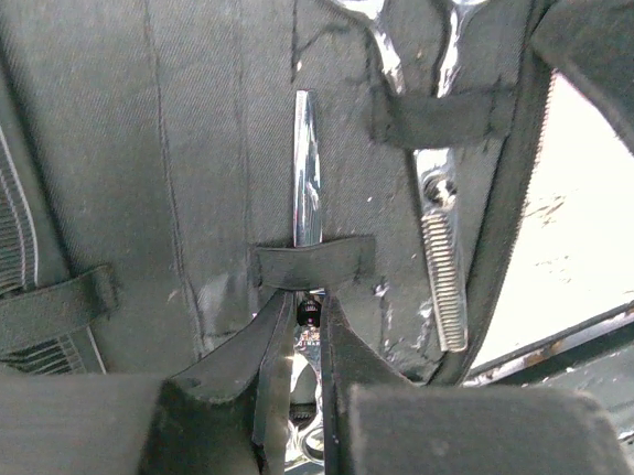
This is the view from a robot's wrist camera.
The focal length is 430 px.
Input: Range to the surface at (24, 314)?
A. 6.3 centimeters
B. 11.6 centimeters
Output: B
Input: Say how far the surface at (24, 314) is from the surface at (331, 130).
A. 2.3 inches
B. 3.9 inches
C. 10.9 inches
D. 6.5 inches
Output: B
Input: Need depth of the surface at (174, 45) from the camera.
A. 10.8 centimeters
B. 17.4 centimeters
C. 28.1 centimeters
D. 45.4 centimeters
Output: A
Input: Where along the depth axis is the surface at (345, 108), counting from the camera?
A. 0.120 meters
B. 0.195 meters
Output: A
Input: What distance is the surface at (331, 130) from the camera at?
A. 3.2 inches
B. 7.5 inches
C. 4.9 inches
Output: C
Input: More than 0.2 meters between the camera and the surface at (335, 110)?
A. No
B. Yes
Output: A
